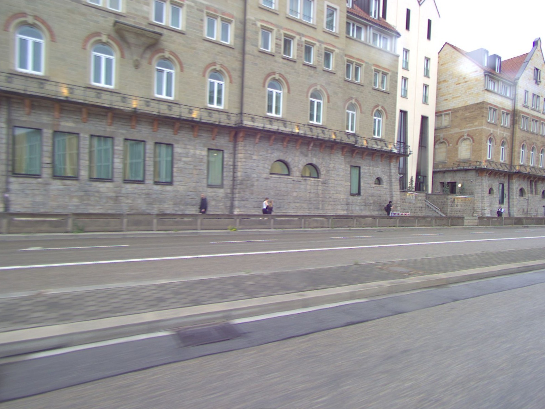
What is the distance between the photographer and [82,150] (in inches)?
677

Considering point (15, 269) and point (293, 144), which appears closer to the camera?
point (15, 269)

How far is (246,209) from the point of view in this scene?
2151 cm

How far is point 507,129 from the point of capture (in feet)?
133

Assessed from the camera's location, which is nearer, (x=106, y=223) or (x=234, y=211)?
(x=106, y=223)

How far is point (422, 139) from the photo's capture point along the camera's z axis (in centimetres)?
4072

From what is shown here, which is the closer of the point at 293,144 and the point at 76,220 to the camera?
the point at 76,220

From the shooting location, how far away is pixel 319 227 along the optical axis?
20.1 meters

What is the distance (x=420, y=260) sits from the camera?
8.17 meters

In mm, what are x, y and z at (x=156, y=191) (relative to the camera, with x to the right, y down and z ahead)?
(-6687, -736, 19212)

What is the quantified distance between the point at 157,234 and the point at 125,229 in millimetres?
1355

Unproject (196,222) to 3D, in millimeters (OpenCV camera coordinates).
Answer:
(-3768, 846, 16623)

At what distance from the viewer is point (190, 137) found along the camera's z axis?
2036 centimetres

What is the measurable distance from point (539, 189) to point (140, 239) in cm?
5171

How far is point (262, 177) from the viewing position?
22221 millimetres

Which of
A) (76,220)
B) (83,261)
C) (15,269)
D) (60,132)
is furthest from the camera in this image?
(60,132)

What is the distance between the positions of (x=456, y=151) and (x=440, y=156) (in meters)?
2.14

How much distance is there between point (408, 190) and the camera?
31.8 m

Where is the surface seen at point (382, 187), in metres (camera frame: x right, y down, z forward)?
(9.43, -1.42, 29.07)

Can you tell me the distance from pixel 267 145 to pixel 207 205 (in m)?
6.04

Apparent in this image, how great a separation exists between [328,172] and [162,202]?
1229 centimetres

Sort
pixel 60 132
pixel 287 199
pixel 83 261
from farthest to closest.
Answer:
1. pixel 287 199
2. pixel 60 132
3. pixel 83 261

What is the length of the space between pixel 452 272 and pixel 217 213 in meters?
12.0
